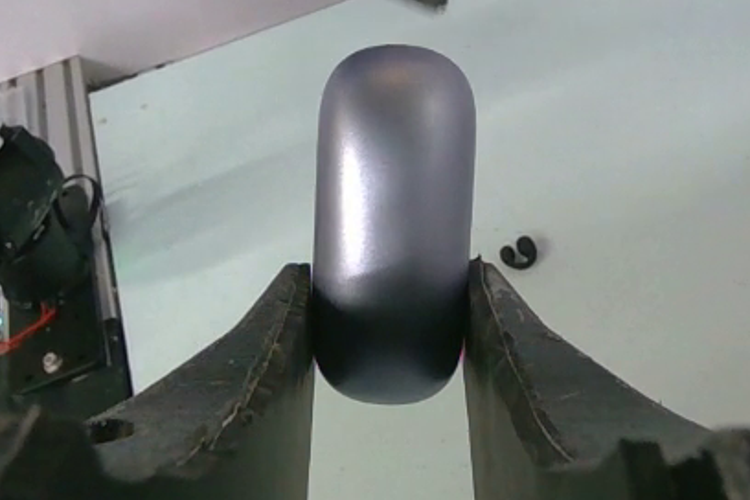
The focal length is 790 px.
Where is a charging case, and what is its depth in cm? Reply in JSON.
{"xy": [396, 157], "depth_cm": 12.3}
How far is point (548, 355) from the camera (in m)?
0.10
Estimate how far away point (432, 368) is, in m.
0.13
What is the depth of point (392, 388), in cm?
12.8
